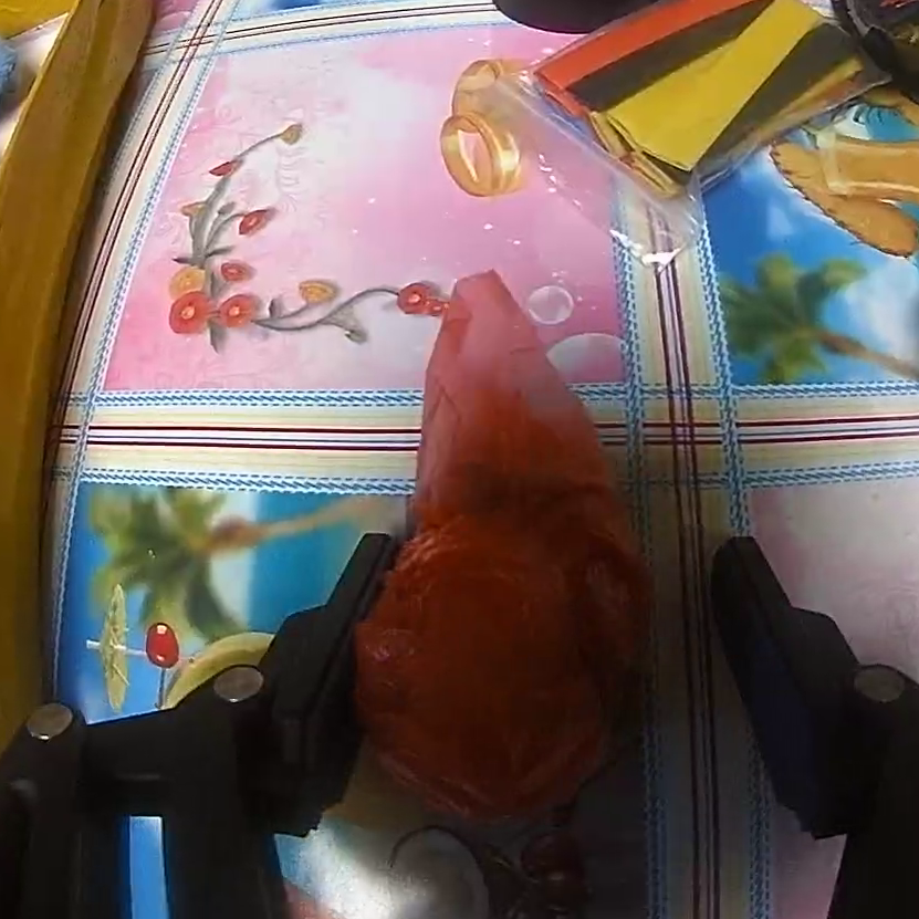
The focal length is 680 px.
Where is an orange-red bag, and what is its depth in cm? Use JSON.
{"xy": [498, 654], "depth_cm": 8.4}
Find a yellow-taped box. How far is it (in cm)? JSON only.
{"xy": [0, 374], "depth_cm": 11.3}
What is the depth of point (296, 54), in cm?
19.2
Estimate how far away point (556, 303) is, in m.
0.152
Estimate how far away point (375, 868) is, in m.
0.100
